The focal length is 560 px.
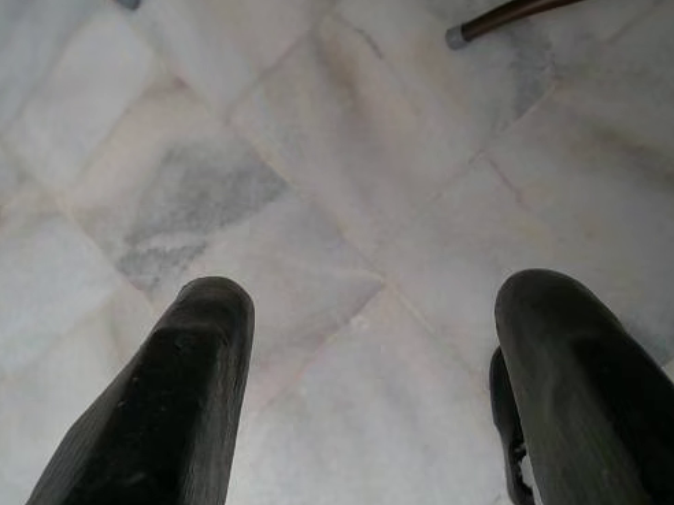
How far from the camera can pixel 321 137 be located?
27.80 inches

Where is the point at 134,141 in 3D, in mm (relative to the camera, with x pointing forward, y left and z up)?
(760, 274, 150)

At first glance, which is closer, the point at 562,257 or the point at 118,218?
the point at 562,257

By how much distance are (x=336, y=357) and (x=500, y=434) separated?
209mm

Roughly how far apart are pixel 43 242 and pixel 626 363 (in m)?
0.838

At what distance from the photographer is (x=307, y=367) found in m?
0.682

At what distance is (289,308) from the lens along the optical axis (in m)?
0.693

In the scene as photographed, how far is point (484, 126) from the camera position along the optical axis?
26.37 inches

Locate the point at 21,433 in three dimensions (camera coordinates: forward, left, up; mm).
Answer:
(755, 431, -247)

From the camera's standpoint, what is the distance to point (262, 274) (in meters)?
0.704

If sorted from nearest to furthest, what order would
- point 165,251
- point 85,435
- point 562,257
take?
point 85,435 < point 562,257 < point 165,251

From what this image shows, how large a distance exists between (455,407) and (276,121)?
41.7 cm

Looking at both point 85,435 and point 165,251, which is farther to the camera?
point 165,251

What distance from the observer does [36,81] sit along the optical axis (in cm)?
81.6

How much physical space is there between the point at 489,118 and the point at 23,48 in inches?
26.71

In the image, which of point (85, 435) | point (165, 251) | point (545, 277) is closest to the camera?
point (85, 435)

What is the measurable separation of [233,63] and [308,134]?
145 millimetres

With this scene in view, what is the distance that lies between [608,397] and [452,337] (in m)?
0.601

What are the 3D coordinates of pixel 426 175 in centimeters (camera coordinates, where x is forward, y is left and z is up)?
(67.6, -10.8, 9.3)

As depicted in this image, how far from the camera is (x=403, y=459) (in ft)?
2.127

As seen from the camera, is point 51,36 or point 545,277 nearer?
point 545,277

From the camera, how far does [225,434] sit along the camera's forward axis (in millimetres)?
78

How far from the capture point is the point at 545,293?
3.52 inches
